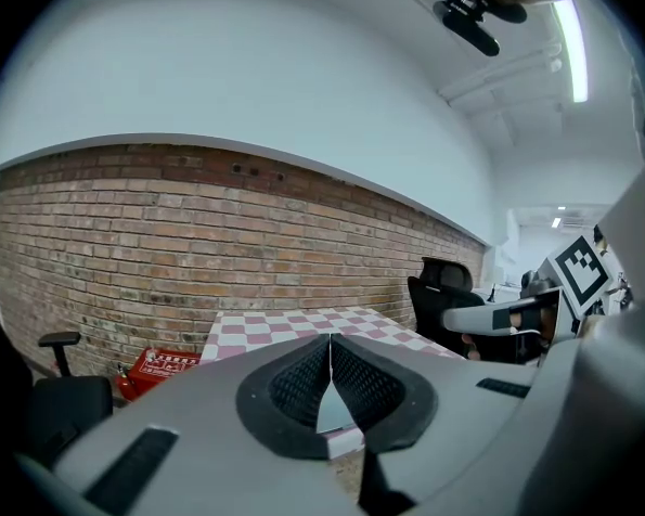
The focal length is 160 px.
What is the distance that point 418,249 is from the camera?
44.99 inches

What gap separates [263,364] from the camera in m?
0.065

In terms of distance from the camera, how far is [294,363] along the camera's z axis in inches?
2.62

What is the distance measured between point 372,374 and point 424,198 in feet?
3.827

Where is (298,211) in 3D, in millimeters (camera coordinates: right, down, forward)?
(-112, -215, 744)

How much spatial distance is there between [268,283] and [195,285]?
0.316 metres

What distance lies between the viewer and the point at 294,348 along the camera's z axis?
0.272ft

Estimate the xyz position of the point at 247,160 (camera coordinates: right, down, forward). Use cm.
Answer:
(-33.0, -42.3, 62.1)

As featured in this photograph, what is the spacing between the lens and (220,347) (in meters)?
0.416

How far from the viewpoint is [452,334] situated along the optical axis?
0.715 m

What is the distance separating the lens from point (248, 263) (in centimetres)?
67.8

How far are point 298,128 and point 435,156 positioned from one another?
1.058 m

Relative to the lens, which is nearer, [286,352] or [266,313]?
[286,352]

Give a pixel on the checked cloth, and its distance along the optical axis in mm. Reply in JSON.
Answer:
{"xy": [274, 327], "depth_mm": 593}

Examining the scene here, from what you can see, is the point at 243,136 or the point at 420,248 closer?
the point at 243,136

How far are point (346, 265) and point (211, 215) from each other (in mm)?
686

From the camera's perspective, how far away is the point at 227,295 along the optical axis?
0.651 metres
